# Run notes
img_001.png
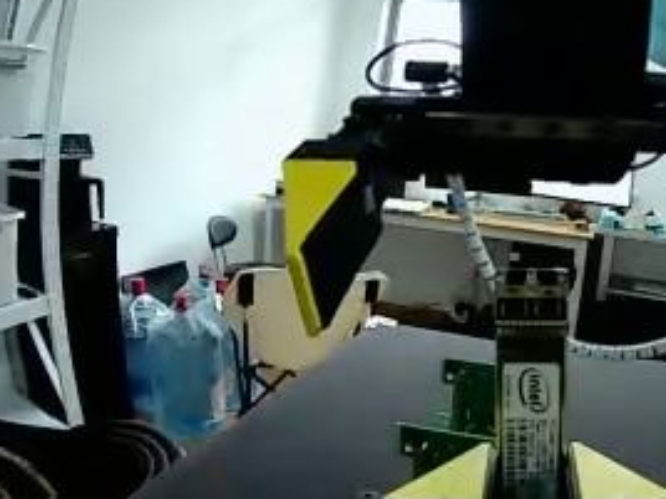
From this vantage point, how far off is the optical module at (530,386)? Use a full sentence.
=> Looking through the camera, the optical module at (530,386) is about 10 cm away.
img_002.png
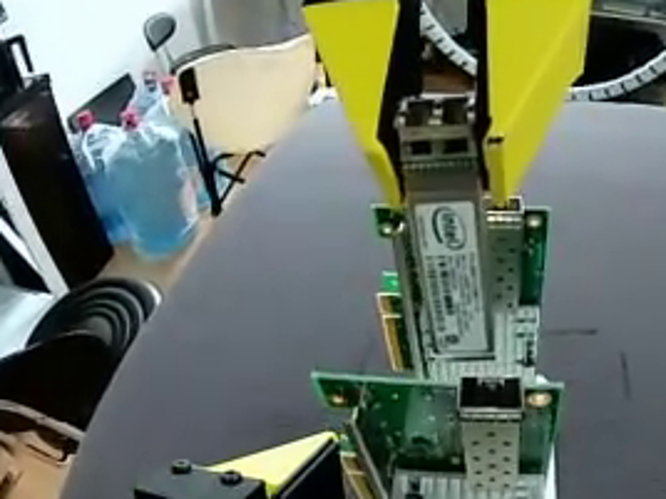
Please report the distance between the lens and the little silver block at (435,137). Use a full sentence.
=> The distance between the camera and the little silver block at (435,137) comes out to 12 cm.
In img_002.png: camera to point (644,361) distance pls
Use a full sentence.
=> Along the camera's viewing axis, point (644,361) is 27 cm out.
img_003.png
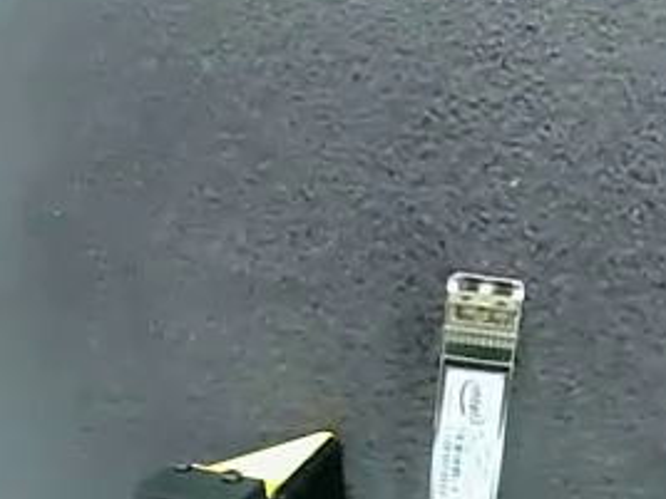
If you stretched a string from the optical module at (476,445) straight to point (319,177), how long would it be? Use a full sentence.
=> The distance of the optical module at (476,445) from point (319,177) is about 6 cm.
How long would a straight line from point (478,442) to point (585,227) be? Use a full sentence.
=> The segment joining point (478,442) and point (585,227) has a length of 5 cm.
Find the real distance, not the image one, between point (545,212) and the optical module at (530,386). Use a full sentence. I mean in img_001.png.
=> The distance from point (545,212) to the optical module at (530,386) is 284 cm.
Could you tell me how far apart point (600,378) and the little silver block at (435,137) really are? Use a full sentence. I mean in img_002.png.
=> The distance from point (600,378) to the little silver block at (435,137) is 23 cm.
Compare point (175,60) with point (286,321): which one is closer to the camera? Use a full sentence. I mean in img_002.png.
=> Checking point (175,60) against point (286,321), the one with less depth is point (286,321).
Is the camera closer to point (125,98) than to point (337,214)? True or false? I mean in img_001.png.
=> False.
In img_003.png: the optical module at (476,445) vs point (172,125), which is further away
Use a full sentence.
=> Measured from the camera, the farther of the optical module at (476,445) and point (172,125) is point (172,125).
